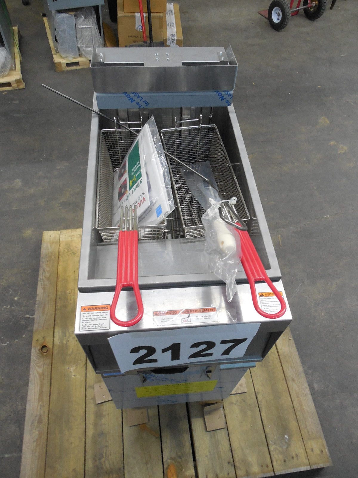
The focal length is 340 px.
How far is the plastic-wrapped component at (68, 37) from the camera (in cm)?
273.4
